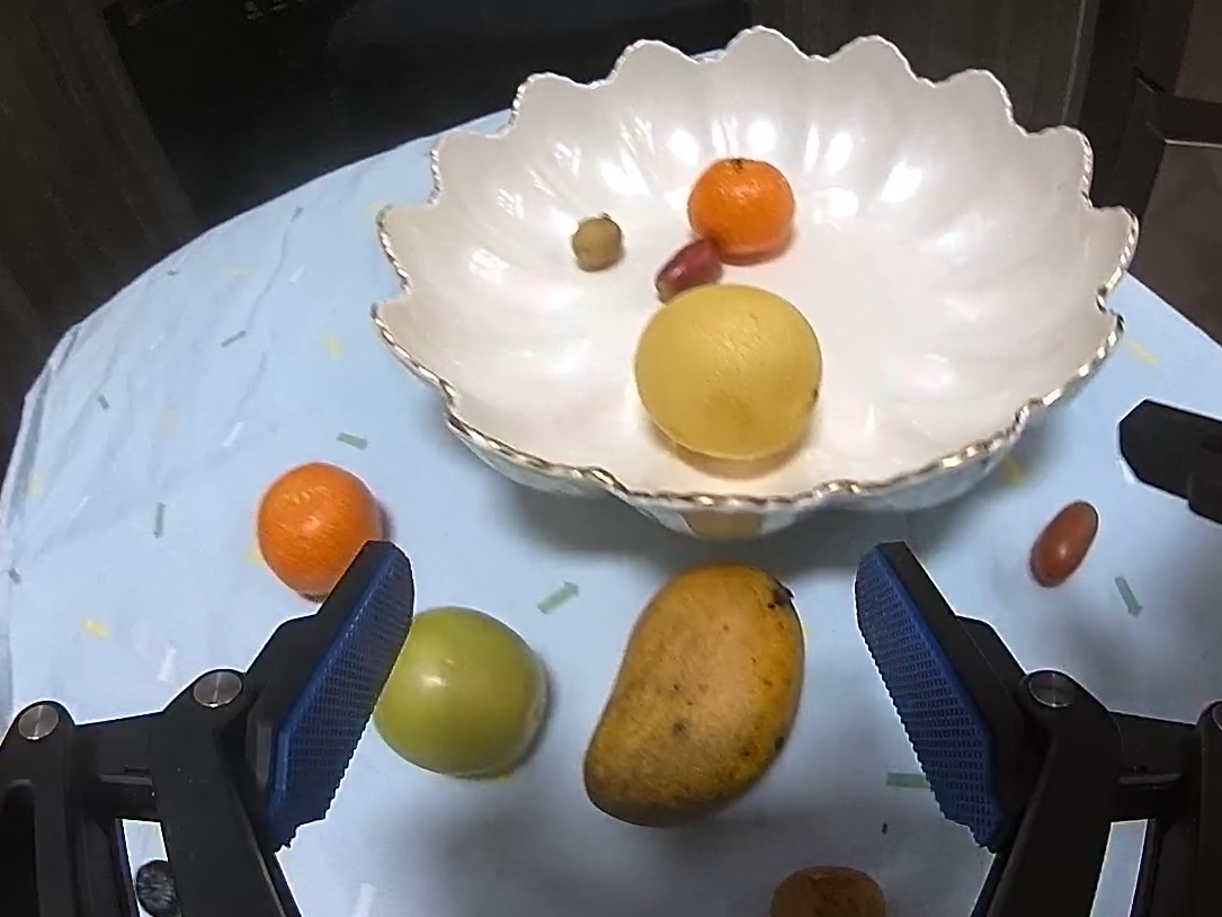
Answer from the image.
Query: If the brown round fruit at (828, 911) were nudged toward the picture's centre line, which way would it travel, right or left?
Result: Left
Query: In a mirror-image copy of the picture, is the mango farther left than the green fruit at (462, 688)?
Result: Yes
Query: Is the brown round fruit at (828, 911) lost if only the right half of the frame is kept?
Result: No
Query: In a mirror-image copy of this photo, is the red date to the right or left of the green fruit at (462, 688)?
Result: Left
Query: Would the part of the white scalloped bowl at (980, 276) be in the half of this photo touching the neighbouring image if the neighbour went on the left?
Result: No
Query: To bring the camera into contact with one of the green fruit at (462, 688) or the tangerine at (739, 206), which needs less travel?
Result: The green fruit
